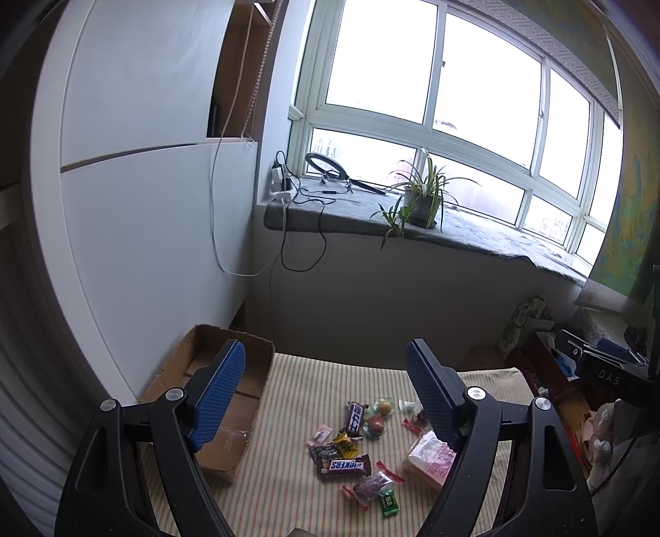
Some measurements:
From where this photo was taken, how far away is pixel (x=347, y=99)? Answer in a sentence.
Pixel (x=347, y=99) lies at roughly 47.2 inches from the camera.
Is it pixel (x=165, y=298) or pixel (x=394, y=174) that's closer to the camera? Answer in a sentence.
Of pixel (x=165, y=298) and pixel (x=394, y=174), nearest the camera position is pixel (x=165, y=298).
How far is pixel (x=315, y=175) beyond pixel (x=215, y=372) as seen from the camera? Answer in a sentence.
The difference in camera distance, pixel (x=315, y=175) minus pixel (x=215, y=372), is 48.4 inches.
depth of pixel (x=498, y=242)
Answer in a sentence.
Pixel (x=498, y=242) is at a depth of 34.9 inches.
distance from camera to pixel (x=368, y=396)? Answer in a sentence.
Pixel (x=368, y=396) is at a depth of 16.6 inches.
